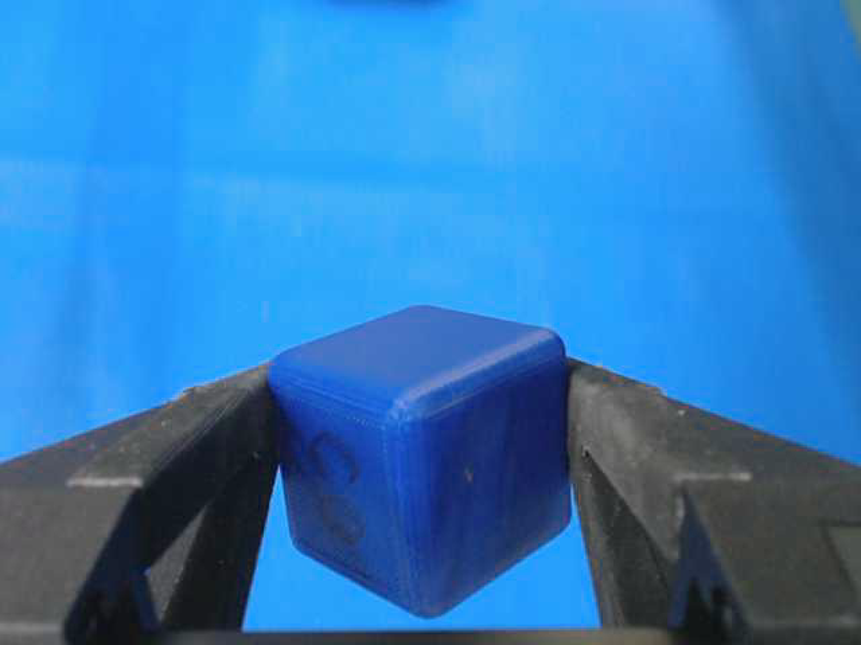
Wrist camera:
**Question:** To pick up the blue block at [425, 462], how wide is it across?
1. 5 cm 2. 10 cm
**Answer:** 1.

**Question:** distance camera the blue block at [425, 462]
1. 7 cm 2. 12 cm
**Answer:** 2.

